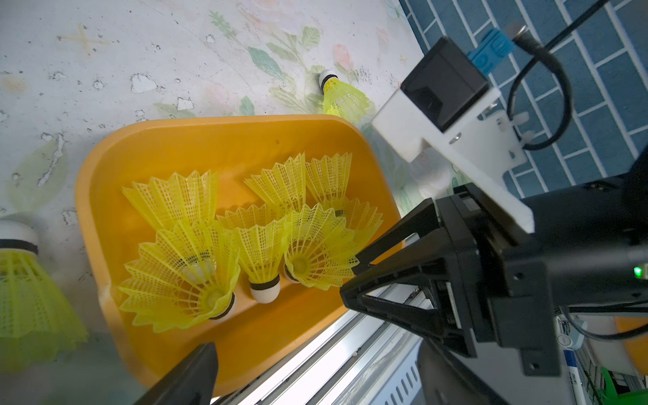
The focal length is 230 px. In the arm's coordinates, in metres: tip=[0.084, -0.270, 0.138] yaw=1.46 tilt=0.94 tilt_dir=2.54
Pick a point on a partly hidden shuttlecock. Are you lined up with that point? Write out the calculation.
Partly hidden shuttlecock: pixel (185, 270)
Where the gripper would land, going straight down: (237, 321)
Error right in the image ≈ -0.046 m
Error up in the image ≈ 0.036 m
Image right, in the arm's axes = (cos(yaw), sin(yaw)) = (cos(1.46), sin(1.46)) = (0.111, 0.994)
Image up, in the arm's axes = (-sin(yaw), cos(yaw)) = (-0.994, 0.111)
Move = error right × image right + error up × image up = -0.046 × (0.111, 0.994) + 0.036 × (-0.994, 0.111) = (-0.041, -0.042) m
Goal = tip + move = (0.084, -0.270) + (-0.041, -0.042) = (0.043, -0.312) m
Length of the move = √((-0.041)² + (-0.042)²) = 0.059 m
Lined up (within 0.02 m)? 0.059 ≥ 0.02, so no
